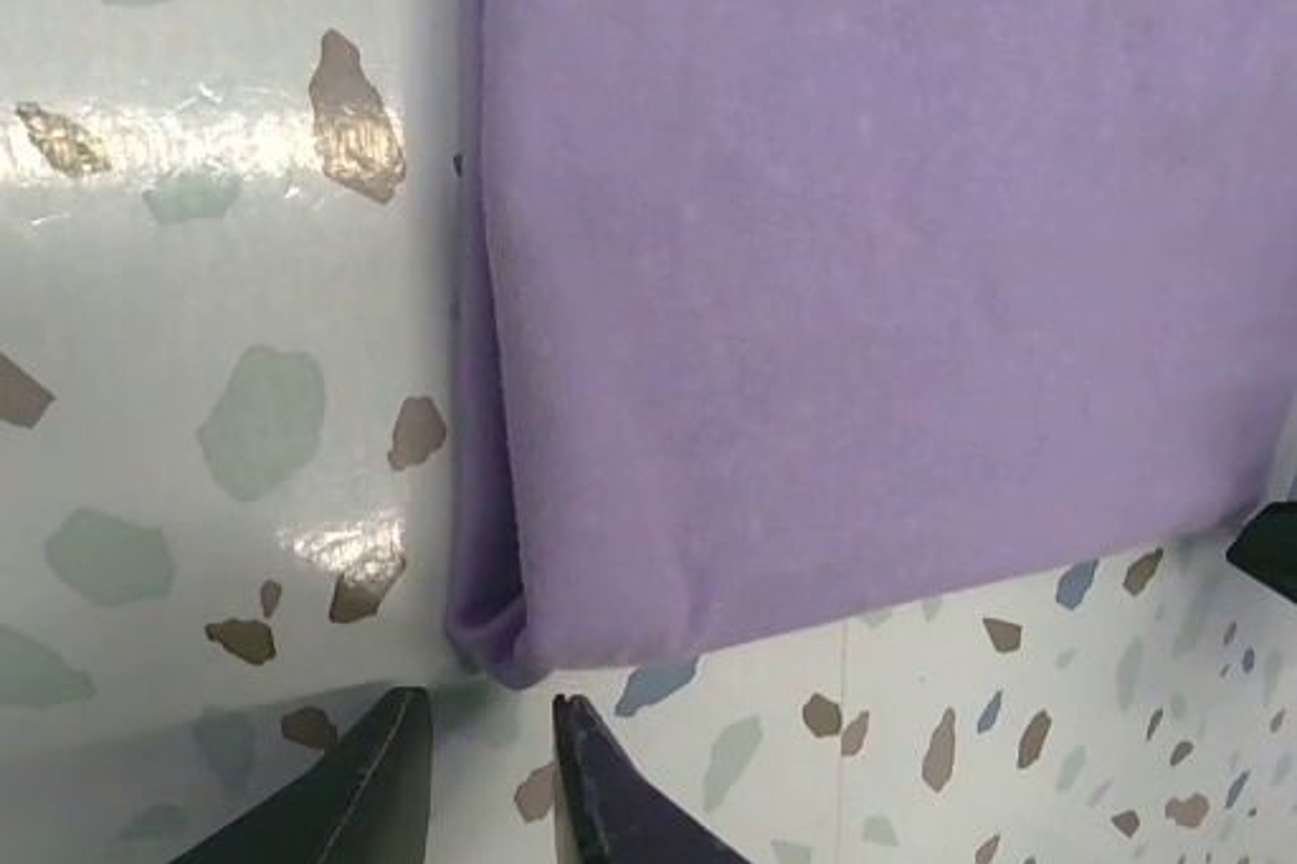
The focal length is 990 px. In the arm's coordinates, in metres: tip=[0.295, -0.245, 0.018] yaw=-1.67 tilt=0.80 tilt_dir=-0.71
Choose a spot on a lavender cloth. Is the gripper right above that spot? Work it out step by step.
Lavender cloth: pixel (895, 269)
Where the gripper would land: (458, 693)
Gap right in the image ~ 0.085 m
Gap up in the image ~ 0.068 m
Image right, in the arm's axes = (cos(yaw), sin(yaw)) = (cos(-1.67), sin(-1.67)) = (-0.099, -0.995)
Image up, in the arm's axes = (-sin(yaw), cos(yaw)) = (0.995, -0.099)
Move = gap right * image right + gap up * image up = 0.085 * (-0.099, -0.995) + 0.068 * (0.995, -0.099) = (0.059, -0.091) m
Goal = tip + move = (0.295, -0.245) + (0.059, -0.091) = (0.354, -0.336) m
Distance to move = sqrt(0.059**2 + (-0.091)**2) = 0.108 m
Lined up (within 0.02 m)? 0.108 >= 0.02, so no
